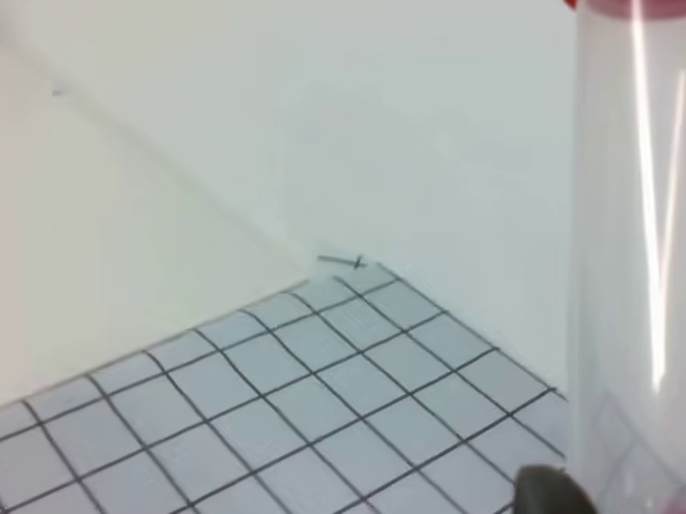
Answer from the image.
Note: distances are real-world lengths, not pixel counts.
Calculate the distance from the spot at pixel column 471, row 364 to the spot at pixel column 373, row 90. 19.3 cm.
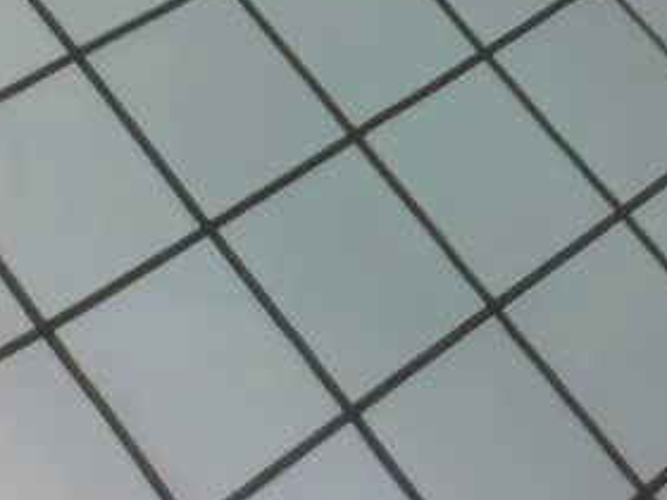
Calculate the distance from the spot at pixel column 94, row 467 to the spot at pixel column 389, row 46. 11.7 cm.
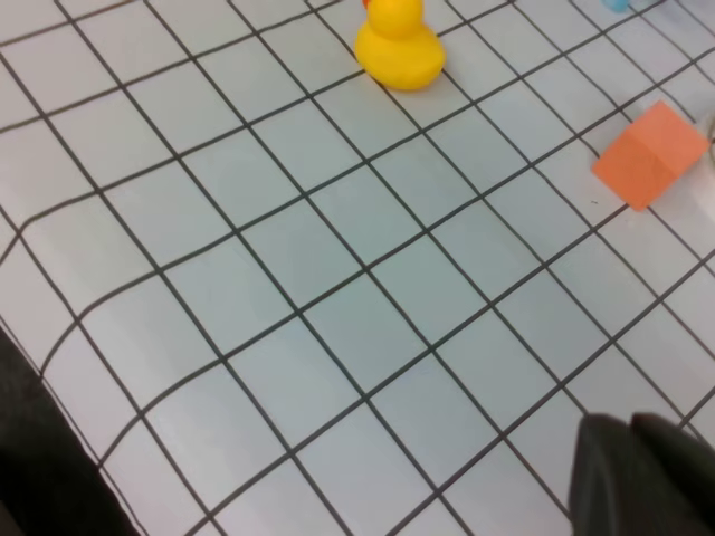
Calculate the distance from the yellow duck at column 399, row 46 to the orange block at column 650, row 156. 14.0 cm.
